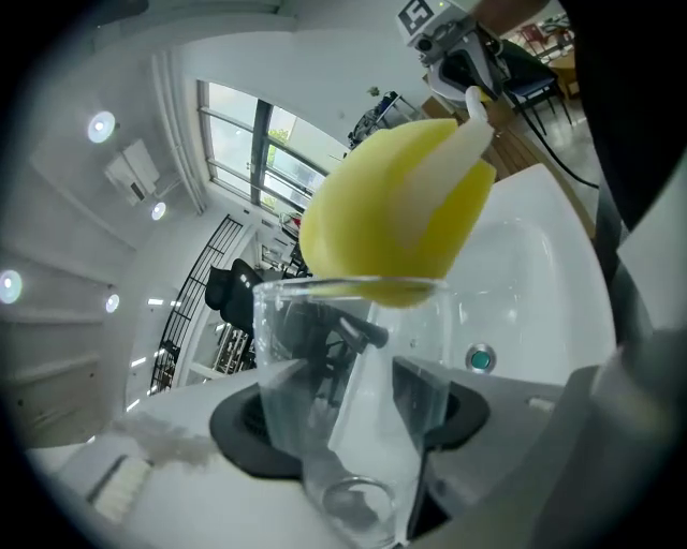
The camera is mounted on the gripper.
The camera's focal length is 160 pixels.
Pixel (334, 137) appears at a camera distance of 1.973 metres.
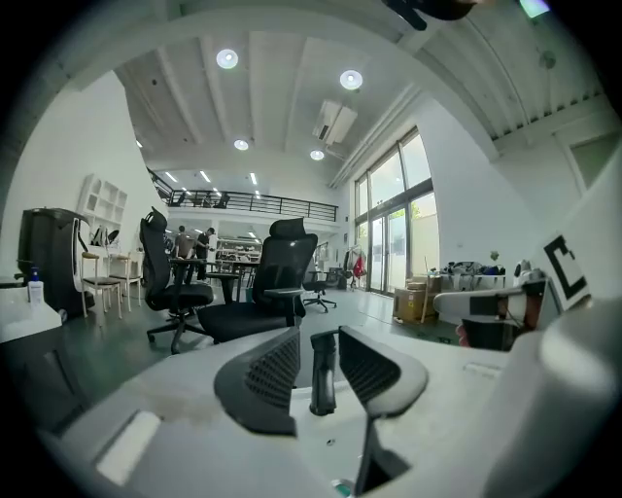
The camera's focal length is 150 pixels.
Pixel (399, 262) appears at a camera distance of 3.372 metres.
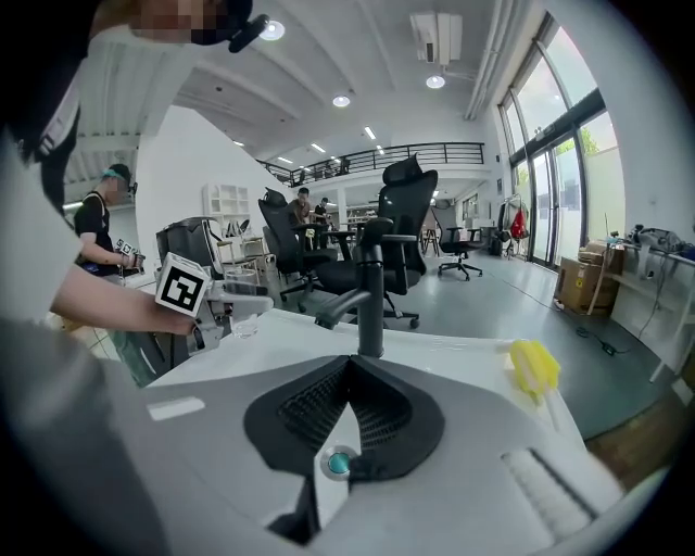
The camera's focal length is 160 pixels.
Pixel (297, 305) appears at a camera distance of 1.510 metres.
